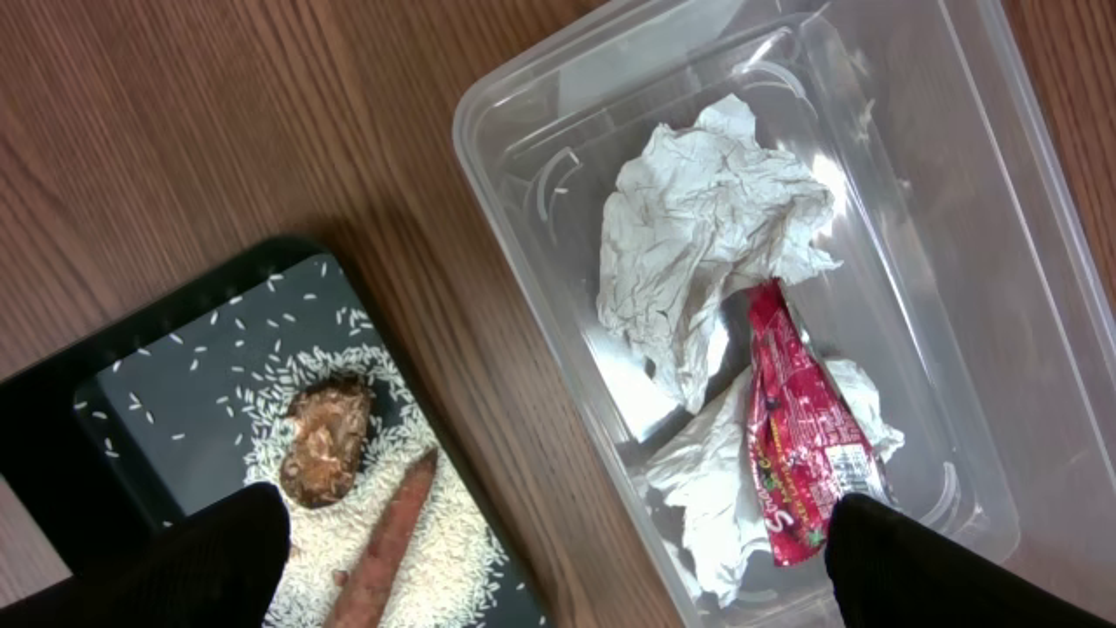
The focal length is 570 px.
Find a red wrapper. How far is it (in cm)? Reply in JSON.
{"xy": [811, 456], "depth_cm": 27.3}
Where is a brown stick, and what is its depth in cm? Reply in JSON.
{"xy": [367, 593], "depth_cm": 28.7}
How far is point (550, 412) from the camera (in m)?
0.308
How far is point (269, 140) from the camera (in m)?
0.286
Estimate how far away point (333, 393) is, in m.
0.285
